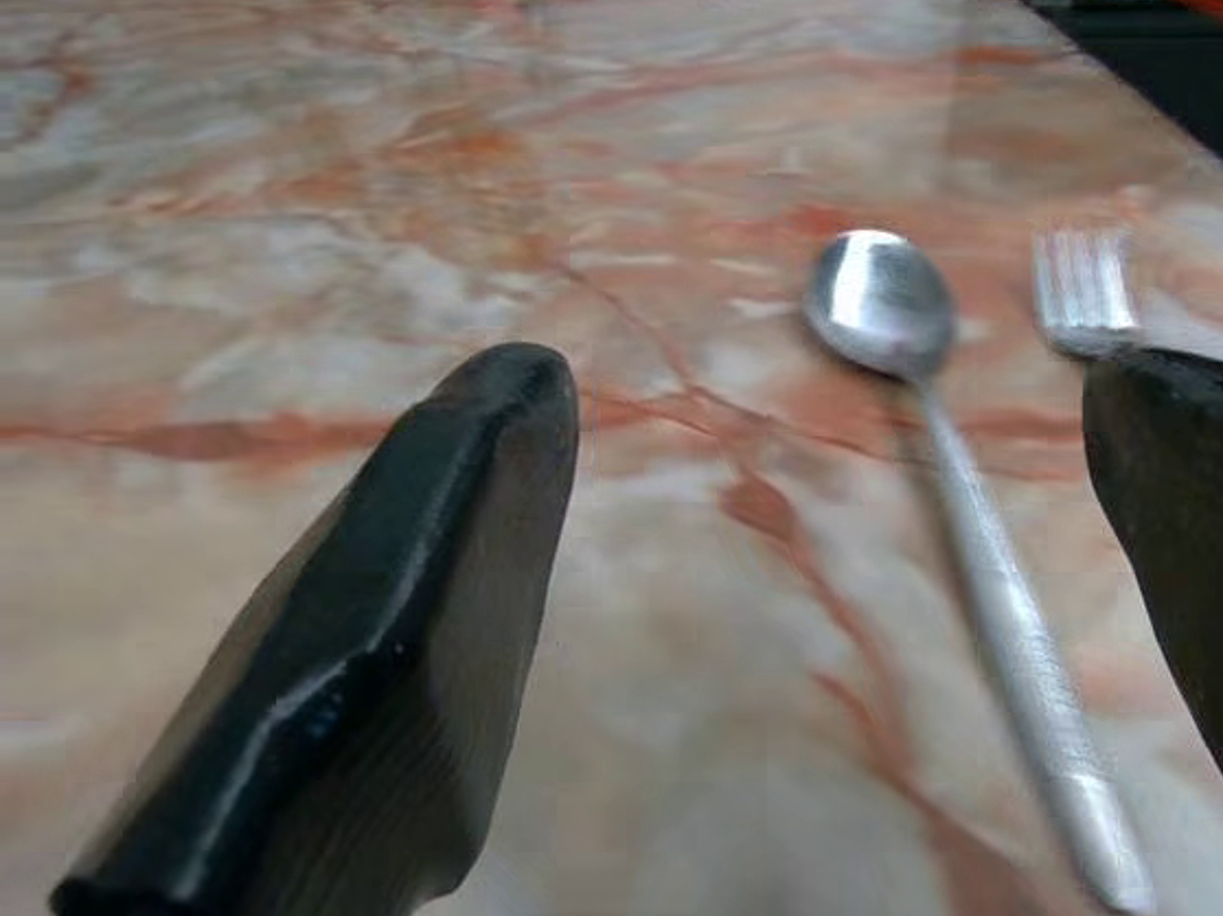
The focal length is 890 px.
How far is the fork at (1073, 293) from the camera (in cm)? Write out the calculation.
Physical size ≈ 2.7 cm
Edge pixels: (1036, 300), (1129, 285)
Apparent size = √((1129 − 1036)² + (300 − 285)²) = 94 px
Distance from the camera = focal length × physical size / apparent size = 890 × 2.7 / 94 = 25.6 cm
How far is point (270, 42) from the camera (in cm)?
57.3
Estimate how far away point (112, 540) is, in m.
0.176
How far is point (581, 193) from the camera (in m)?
0.327
